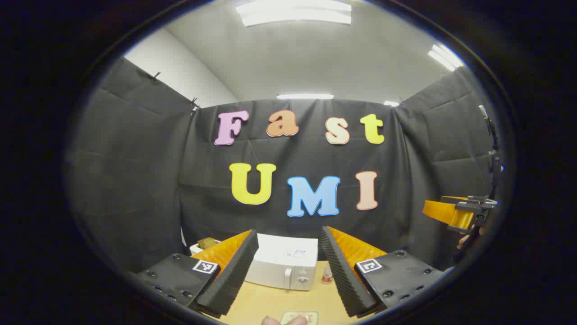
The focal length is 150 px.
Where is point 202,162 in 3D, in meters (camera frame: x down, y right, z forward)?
(-0.017, -0.724, 1.048)

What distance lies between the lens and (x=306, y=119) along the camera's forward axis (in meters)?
1.100

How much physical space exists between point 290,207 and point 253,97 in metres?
3.244

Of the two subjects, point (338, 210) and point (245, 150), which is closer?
point (338, 210)

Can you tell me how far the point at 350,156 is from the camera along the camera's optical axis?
1.013 metres

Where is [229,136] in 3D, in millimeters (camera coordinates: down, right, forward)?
(-271, -504, 1114)

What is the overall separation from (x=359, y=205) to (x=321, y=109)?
0.928m

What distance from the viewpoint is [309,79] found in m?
2.381

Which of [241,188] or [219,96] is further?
[219,96]

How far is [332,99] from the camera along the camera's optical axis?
114.6 cm

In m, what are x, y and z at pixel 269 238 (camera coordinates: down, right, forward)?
(0.490, -0.113, 0.736)

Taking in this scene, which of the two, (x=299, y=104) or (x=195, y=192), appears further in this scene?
(x=299, y=104)

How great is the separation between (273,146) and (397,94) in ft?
10.136

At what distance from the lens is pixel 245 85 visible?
2638 mm

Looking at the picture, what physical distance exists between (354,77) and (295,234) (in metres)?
2.942

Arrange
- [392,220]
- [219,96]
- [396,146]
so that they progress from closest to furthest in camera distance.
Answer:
[392,220] → [396,146] → [219,96]

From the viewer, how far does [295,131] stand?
1.075m

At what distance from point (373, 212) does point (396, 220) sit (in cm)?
21.7

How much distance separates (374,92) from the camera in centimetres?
228.2

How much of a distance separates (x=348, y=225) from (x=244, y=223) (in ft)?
2.486

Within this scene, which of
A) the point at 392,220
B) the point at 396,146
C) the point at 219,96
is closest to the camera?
the point at 392,220

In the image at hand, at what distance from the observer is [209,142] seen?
1.103m

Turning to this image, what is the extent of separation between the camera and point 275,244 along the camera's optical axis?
656mm
